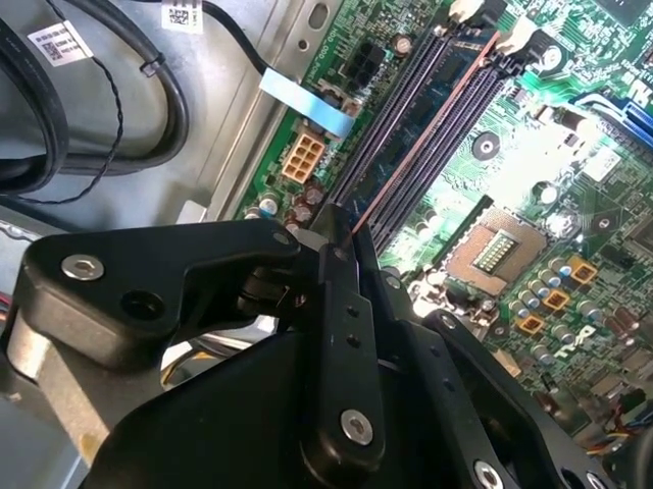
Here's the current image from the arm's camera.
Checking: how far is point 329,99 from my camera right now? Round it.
Point 329,99 sits about 15 cm away.
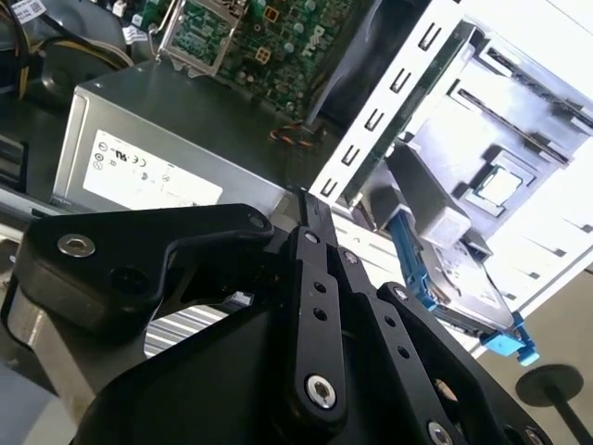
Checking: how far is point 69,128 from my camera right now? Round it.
Point 69,128 sits about 21 cm away.
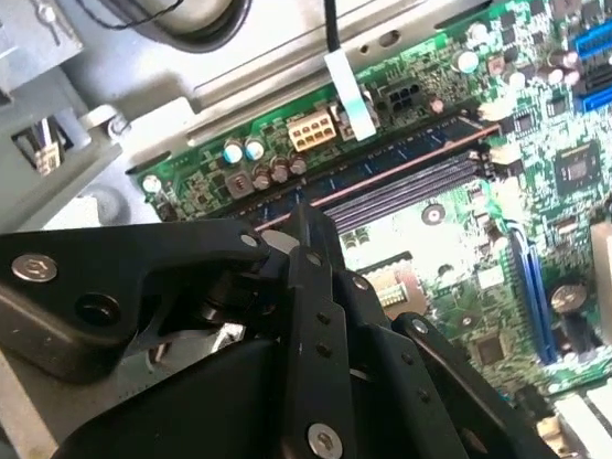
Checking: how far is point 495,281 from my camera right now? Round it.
Point 495,281 sits about 24 cm away.
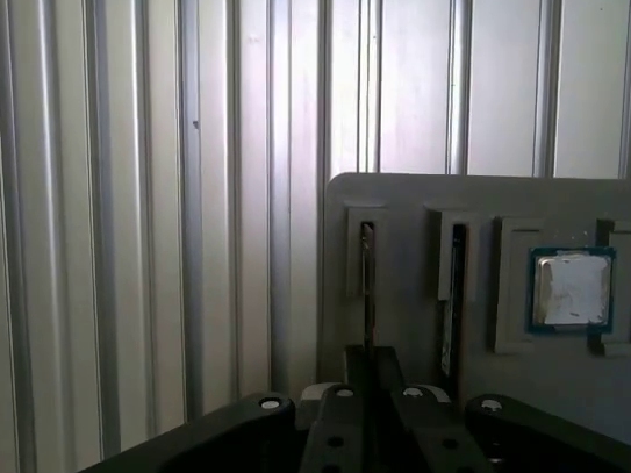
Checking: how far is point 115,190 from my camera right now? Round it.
Point 115,190 sits about 21 cm away.
